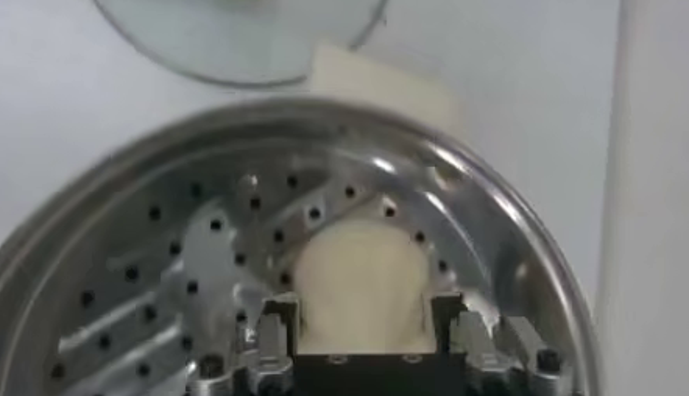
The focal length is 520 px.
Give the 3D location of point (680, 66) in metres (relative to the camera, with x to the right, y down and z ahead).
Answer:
(0.360, -0.141, 0.548)

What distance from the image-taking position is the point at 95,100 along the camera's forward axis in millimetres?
408

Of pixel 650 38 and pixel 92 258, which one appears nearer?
pixel 92 258

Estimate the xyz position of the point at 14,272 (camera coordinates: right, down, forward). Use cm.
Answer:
(-14.3, 3.2, 22.0)

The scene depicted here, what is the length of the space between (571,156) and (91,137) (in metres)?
0.450

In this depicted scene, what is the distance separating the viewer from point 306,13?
45.9cm

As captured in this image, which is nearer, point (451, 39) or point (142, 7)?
point (142, 7)

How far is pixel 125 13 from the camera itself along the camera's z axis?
1.373 feet

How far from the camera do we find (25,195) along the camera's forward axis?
0.388 m

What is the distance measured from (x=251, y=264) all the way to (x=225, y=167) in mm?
56

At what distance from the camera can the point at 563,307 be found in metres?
0.268

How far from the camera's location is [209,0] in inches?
17.21

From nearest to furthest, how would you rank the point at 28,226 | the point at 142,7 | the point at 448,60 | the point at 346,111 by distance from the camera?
the point at 28,226, the point at 346,111, the point at 142,7, the point at 448,60

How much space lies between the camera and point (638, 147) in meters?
0.535

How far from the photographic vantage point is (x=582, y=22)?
54.3 cm

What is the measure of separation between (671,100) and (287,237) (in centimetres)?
47.3

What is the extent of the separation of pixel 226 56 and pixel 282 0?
7.4cm
